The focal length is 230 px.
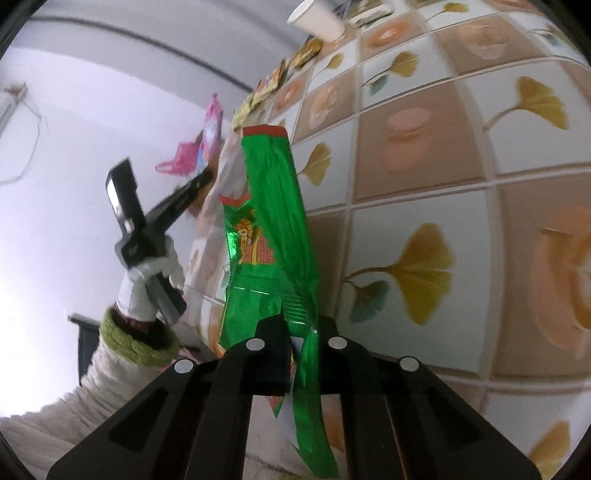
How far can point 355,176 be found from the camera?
0.549ft

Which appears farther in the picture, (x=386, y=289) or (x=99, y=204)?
(x=99, y=204)

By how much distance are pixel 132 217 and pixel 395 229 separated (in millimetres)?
260

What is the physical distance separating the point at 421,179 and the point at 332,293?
3.66 inches

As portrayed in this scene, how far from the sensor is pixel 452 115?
0.112 metres

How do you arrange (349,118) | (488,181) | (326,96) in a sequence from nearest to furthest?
1. (488,181)
2. (349,118)
3. (326,96)

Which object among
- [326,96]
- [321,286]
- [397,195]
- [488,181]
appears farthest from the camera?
[326,96]

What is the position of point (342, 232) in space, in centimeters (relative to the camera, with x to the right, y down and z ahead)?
(3.3, -0.5, 16.0)

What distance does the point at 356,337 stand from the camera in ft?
0.406

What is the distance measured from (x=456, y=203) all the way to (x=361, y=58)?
0.765 ft

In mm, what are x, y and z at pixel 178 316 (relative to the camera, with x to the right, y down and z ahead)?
(-158, 103, 274)

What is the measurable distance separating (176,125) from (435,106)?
4.605 feet

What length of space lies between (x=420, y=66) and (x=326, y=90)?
0.438 feet

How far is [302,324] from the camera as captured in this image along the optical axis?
89 millimetres

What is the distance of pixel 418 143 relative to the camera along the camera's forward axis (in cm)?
13.1

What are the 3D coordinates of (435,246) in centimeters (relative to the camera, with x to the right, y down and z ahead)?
(7.3, 0.3, 10.5)

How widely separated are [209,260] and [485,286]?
1.155 feet

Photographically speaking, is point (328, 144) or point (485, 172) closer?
point (485, 172)

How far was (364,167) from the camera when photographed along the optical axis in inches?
6.40

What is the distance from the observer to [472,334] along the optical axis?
7.5 centimetres

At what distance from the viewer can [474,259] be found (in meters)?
0.087

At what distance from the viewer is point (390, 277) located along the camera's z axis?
0.121 metres
